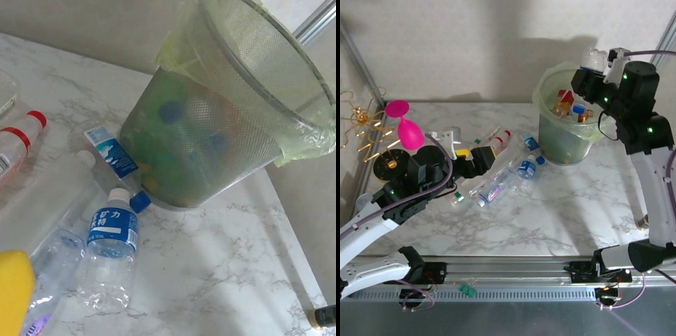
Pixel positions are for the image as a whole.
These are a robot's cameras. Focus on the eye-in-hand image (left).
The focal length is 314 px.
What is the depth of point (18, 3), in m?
0.521
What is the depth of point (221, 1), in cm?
46.0
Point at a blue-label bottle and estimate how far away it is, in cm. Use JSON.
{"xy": [111, 249], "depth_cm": 38.4}
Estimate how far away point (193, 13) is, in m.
0.353
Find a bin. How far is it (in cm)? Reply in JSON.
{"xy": [242, 133], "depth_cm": 39.1}
